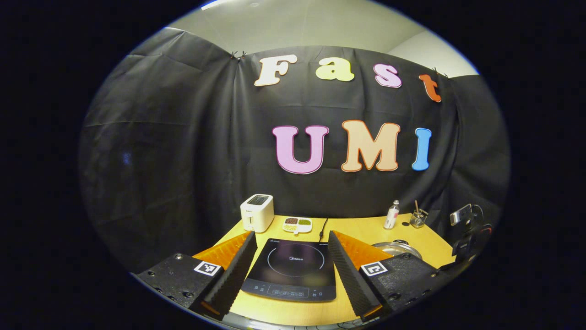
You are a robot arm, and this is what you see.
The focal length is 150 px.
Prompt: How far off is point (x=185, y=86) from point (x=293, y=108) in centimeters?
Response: approx. 66.9 cm

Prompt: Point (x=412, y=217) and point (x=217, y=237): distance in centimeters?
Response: approx. 125.8 cm

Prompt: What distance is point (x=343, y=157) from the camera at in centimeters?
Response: approx. 77.4 cm

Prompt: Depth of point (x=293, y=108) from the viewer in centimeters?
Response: approx. 81.6 cm

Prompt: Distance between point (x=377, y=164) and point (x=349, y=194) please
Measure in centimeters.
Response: approx. 24.7 cm

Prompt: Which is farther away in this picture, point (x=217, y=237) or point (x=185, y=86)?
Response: point (x=217, y=237)

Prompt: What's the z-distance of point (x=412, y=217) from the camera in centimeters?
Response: approx. 60.3 cm

